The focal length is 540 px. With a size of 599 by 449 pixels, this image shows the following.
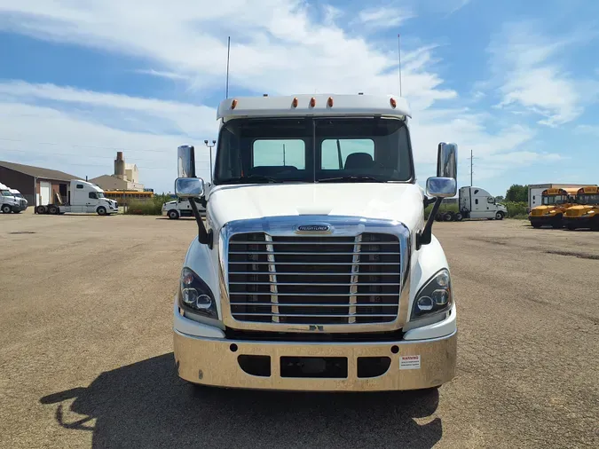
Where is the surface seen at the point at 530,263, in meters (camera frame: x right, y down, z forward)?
(5.89, 1.01, 13.68)

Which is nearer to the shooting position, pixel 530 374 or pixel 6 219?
pixel 530 374

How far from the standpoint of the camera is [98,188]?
48188 millimetres

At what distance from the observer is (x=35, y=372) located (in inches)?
200

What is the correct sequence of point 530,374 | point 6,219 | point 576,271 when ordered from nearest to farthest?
point 530,374 < point 576,271 < point 6,219

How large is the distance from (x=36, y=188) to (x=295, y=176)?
65.9 metres

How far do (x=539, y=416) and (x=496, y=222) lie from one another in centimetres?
4198

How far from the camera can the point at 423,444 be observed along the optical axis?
11.6 feet

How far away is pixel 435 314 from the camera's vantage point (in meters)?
3.71

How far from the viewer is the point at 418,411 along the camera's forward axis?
13.5 ft

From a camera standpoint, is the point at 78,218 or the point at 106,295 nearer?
the point at 106,295

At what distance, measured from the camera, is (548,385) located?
469cm

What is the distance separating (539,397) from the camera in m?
4.42

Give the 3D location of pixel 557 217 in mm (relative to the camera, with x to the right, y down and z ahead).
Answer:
(15325, -395, 31797)

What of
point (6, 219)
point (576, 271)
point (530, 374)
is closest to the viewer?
point (530, 374)

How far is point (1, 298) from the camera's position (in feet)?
28.6

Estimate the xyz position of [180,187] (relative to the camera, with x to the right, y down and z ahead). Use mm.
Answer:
(-1000, -310, 4508)

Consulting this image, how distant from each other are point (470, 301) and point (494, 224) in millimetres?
31390

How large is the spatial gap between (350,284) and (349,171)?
62.6 inches

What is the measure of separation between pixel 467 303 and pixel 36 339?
6126 mm

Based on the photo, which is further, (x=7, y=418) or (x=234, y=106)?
(x=234, y=106)

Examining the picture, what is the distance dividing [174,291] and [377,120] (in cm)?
551

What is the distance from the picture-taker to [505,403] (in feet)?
14.1
